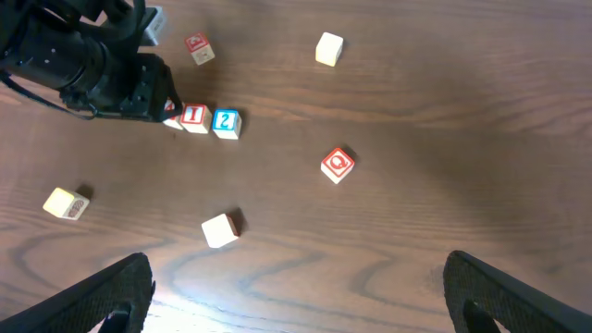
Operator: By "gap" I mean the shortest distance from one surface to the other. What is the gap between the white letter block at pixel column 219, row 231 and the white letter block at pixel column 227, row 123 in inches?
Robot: 4.2
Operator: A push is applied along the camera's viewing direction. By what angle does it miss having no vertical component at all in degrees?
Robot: 73
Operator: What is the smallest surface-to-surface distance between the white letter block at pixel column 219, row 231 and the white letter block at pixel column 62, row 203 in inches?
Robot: 6.8
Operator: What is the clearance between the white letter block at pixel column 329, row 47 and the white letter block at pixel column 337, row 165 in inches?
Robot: 5.5
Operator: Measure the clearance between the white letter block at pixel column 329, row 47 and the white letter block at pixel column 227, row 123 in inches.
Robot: 5.6
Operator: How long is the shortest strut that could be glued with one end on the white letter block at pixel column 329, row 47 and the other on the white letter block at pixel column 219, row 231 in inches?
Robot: 10.1
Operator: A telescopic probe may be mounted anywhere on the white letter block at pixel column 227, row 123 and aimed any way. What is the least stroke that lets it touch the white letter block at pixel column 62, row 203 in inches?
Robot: 7.6
